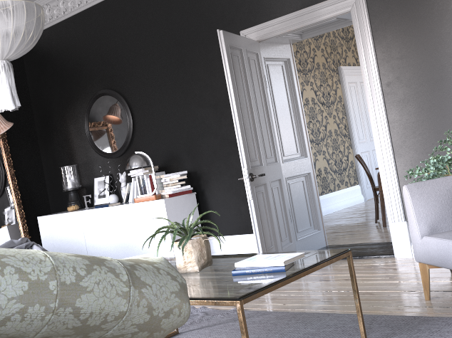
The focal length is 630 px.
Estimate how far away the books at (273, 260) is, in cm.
339.8
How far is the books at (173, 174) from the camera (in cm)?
742.8
